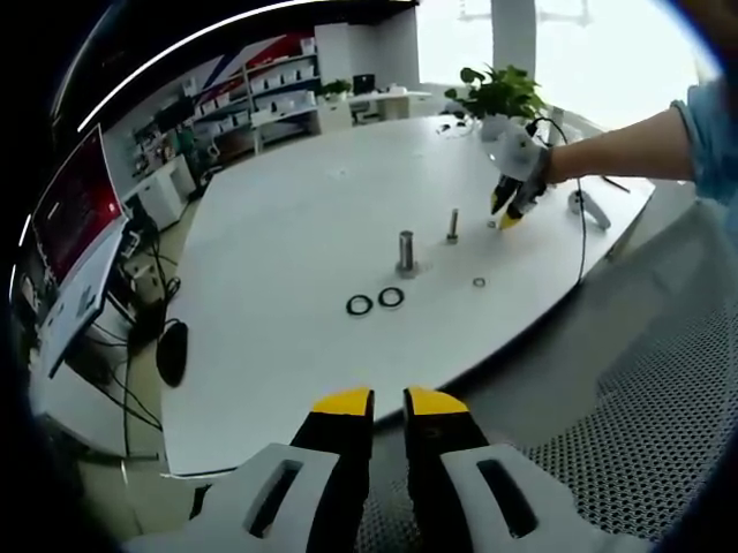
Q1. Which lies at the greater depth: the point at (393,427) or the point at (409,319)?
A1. point at (409,319)

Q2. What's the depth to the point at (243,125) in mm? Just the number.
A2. 3784

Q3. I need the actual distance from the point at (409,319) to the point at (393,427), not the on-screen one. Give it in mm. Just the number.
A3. 137

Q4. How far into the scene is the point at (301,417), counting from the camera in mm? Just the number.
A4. 232

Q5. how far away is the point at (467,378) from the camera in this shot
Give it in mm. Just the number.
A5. 255

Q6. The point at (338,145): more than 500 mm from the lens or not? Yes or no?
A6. Yes.

